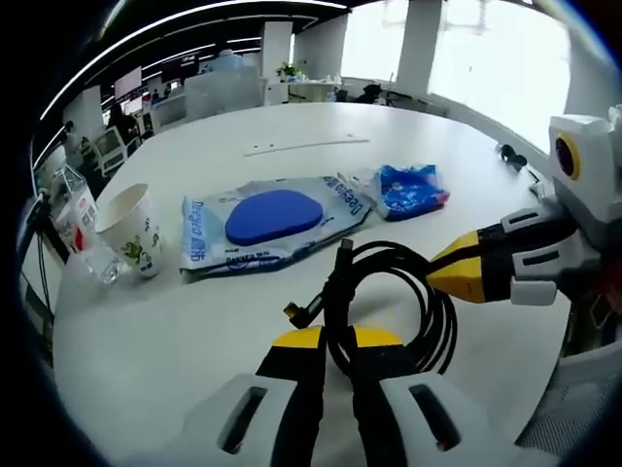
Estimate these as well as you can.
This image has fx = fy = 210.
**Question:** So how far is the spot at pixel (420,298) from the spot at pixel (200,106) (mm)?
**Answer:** 1241 mm

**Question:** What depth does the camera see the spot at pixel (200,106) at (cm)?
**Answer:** 76.4 cm

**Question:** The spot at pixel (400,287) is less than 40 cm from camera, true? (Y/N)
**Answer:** Y

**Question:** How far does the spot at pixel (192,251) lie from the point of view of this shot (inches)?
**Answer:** 6.6 in

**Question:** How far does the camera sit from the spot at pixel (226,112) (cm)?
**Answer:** 86.3 cm

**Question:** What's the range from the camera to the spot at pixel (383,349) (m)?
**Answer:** 0.077 m

